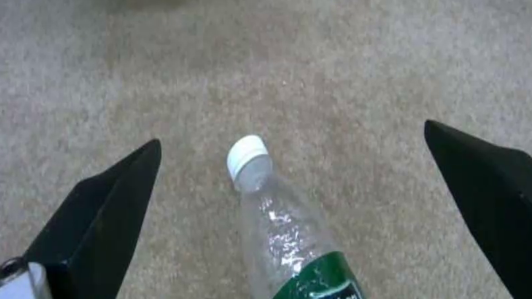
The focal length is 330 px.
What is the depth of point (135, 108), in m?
0.30
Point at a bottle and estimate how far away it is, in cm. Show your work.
Pixel: (307, 293)
Endpoints: (248, 274), (329, 232)
Size in the image = sqrt((329 - 248)**2 + (274 - 232)**2) = 91 px
Actual size ~ 5.5 cm
Depth = focal length * actual size / size in the image = 330 * 5.5 / 91 = 19.9 cm
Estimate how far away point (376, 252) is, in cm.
26.0
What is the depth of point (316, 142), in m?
0.31
